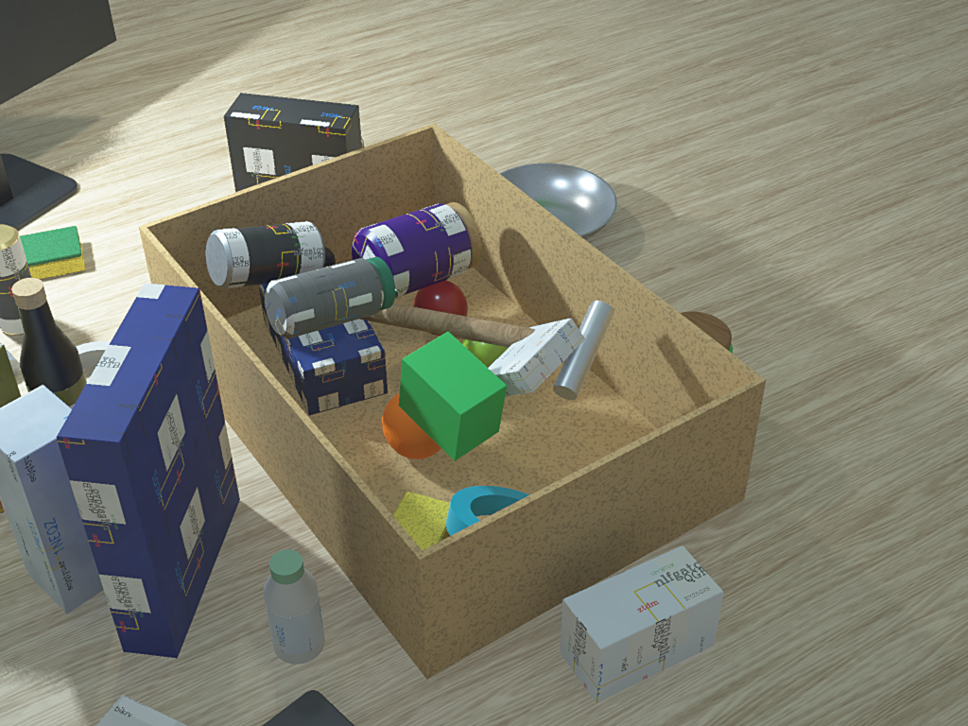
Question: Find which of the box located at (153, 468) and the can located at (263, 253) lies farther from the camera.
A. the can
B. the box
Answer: A. the can

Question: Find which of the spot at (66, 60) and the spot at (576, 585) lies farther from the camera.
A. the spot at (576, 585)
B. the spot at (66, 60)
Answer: B. the spot at (66, 60)

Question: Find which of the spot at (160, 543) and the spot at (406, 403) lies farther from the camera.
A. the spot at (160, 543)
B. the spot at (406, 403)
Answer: B. the spot at (406, 403)

